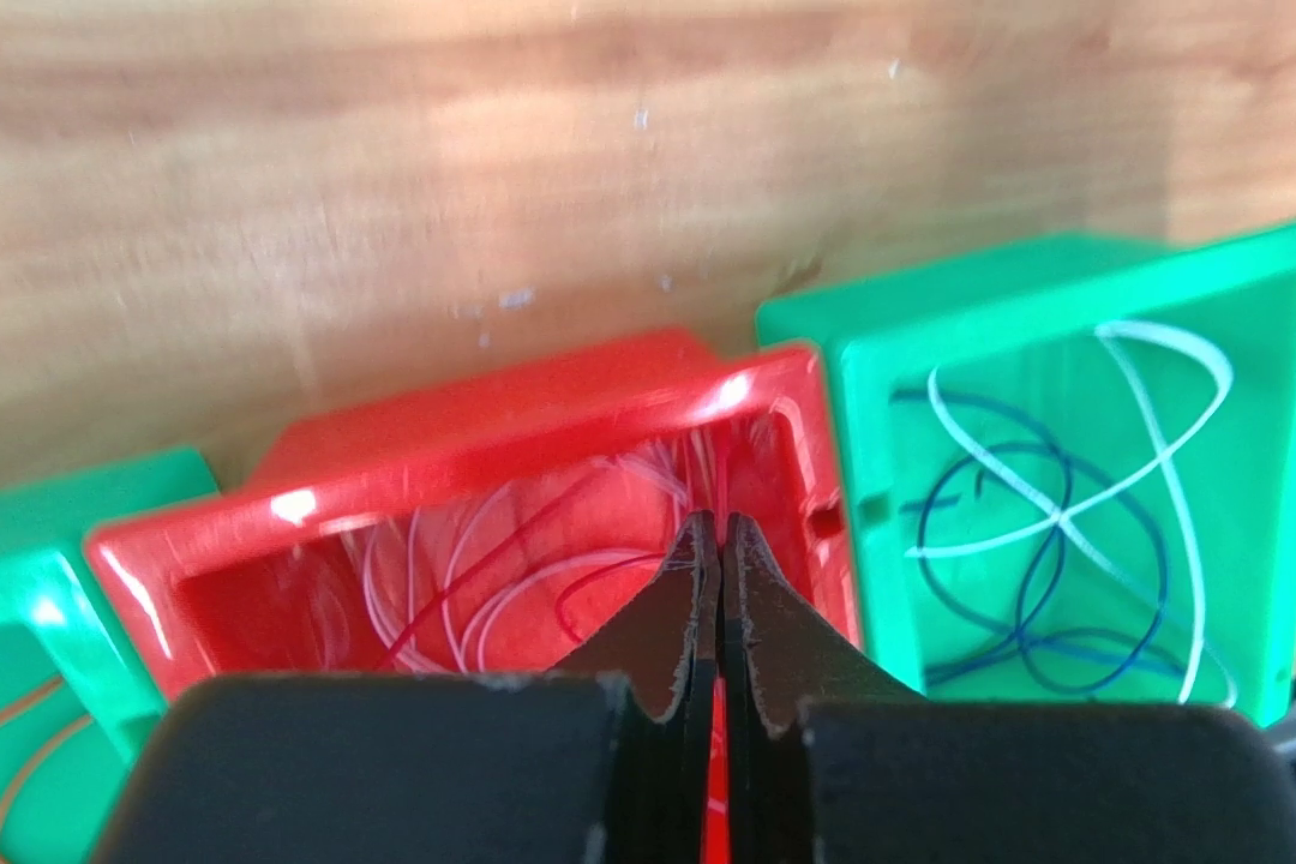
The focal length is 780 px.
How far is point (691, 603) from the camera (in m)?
0.098
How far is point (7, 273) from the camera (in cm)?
16.6
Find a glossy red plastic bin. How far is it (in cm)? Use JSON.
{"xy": [259, 535], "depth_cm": 12.1}
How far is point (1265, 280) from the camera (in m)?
0.172
